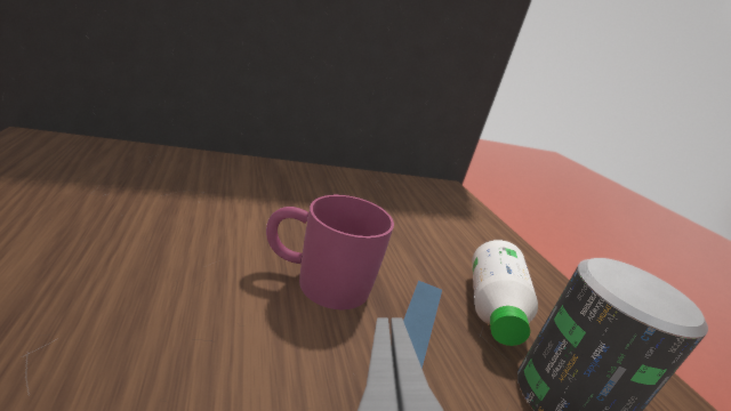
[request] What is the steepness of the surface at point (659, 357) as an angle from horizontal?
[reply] roughly 90°
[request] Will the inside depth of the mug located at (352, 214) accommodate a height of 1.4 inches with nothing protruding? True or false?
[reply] true
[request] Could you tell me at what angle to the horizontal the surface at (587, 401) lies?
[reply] roughly 90°
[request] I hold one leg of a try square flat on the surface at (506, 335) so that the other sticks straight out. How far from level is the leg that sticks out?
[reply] roughly 0°
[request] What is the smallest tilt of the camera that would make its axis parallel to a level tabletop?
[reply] roughly 25°
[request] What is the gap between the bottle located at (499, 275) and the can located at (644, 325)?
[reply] roughly 0.2 inches
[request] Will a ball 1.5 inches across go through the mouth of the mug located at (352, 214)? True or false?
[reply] true
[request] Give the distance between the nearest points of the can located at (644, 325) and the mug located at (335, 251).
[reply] roughly 5.1 inches
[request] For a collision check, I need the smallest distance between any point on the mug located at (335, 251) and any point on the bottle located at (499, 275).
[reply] roughly 3.6 inches
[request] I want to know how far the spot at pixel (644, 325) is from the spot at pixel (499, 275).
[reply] roughly 5.0 inches
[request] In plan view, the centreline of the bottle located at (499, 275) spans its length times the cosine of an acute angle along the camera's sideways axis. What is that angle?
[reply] roughly 77°
